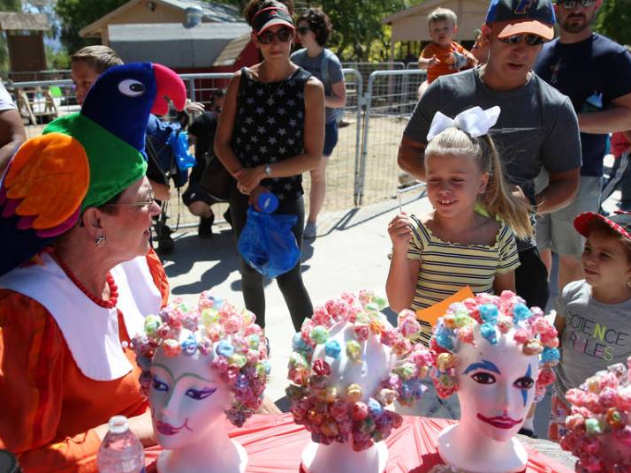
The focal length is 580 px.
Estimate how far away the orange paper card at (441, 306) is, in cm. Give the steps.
Opposite edges: (419, 320), (473, 292)
Actual size: about 19.4 cm
Apparent size = sqrt((473 - 419)^2 + (320 - 292)^2) = 61 px
Distance = focal length * actual size / apparent size = 580 * 19.4 / 61 = 184.5 cm
